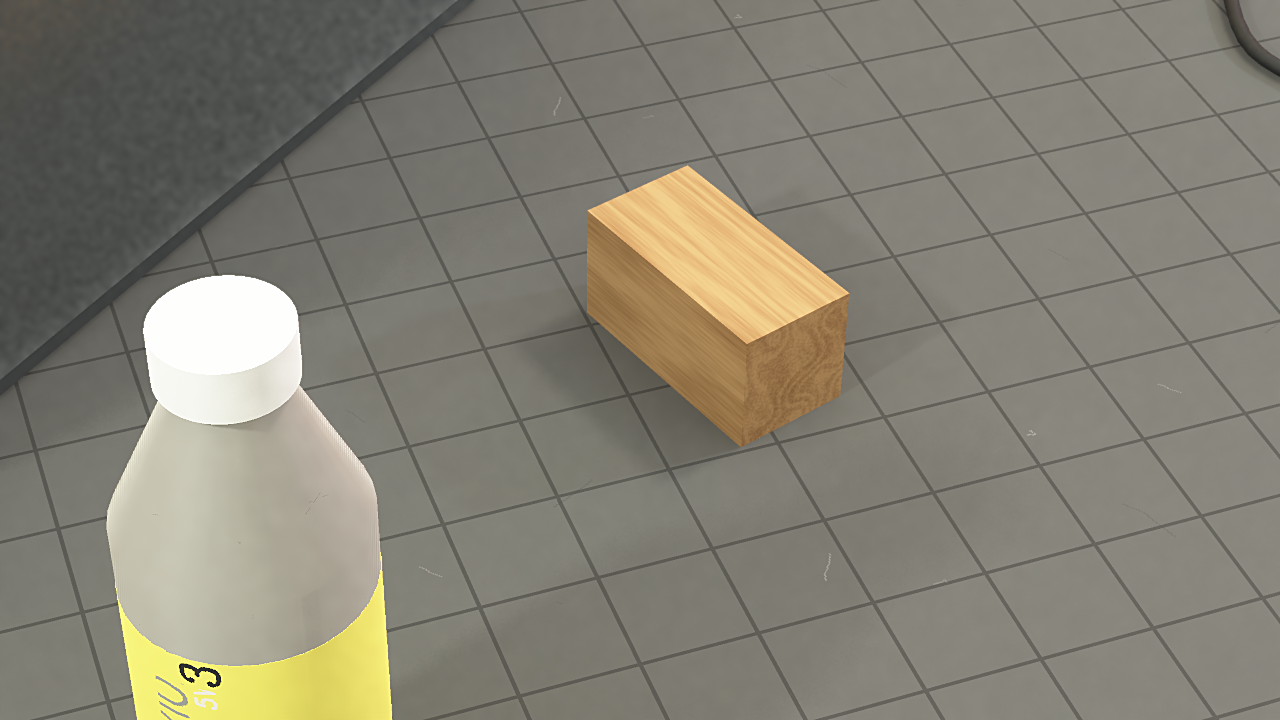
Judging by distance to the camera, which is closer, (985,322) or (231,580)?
(231,580)

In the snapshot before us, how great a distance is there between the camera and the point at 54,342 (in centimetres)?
76.3

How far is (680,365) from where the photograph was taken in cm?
75.1

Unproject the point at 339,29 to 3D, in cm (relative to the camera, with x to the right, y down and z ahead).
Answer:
(-9.3, -10.2, 81.5)

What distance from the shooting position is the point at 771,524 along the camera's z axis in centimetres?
71.8

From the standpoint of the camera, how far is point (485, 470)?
2.402 ft

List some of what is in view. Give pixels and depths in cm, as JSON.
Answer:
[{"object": "block", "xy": [716, 304], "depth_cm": 72.8}]

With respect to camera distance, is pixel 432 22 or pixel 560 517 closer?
pixel 560 517

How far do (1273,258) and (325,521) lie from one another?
1.251 ft

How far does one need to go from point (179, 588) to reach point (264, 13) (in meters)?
0.269

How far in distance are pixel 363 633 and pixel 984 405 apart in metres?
0.257

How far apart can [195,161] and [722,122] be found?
178 millimetres

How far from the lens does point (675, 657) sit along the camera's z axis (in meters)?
0.681

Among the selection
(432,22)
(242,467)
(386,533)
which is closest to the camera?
(242,467)

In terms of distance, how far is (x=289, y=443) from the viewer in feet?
1.727

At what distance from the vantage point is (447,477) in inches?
28.74

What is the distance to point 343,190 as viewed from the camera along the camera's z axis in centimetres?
82.7

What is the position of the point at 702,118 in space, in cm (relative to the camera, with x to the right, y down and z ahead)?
(2.0, -7.8, 85.9)
